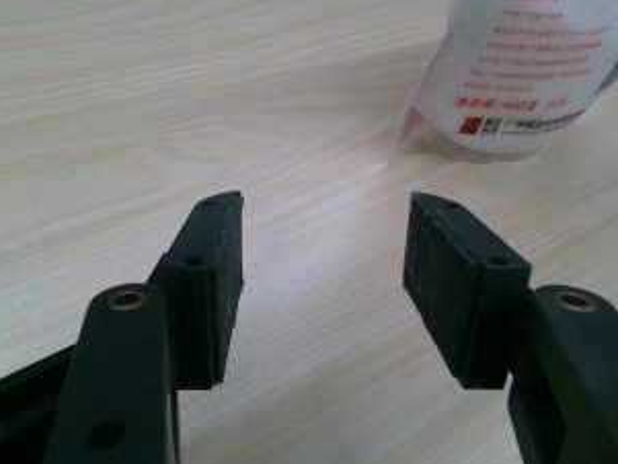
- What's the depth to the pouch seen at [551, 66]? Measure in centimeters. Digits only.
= 17.4
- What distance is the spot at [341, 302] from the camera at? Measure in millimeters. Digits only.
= 162
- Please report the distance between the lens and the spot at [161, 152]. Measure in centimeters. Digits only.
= 19.0
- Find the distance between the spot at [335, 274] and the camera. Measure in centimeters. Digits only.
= 16.9
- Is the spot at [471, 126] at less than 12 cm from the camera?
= No
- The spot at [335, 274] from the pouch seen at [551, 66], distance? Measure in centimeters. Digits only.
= 11.6
